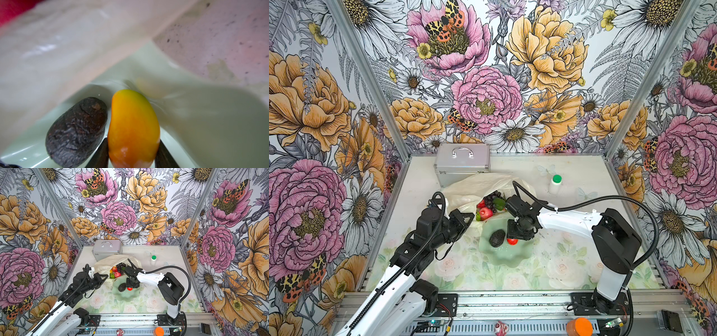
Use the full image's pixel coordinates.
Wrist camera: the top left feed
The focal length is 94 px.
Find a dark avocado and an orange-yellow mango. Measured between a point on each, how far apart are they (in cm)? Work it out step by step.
Dark avocado: at (77, 130), depth: about 8.7 cm
Orange-yellow mango: at (133, 127), depth: about 7.5 cm
Difference across the image: about 5.3 cm
Depth difference = 8.7 - 7.5 = 1.2 cm
Straight-line distance = sqrt(difference across the image^2 + depth difference^2) = sqrt(5.3^2 + 1.2^2) = 5.4 cm
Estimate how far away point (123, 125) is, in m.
0.08
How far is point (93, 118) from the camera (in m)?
0.09
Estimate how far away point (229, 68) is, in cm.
7.8
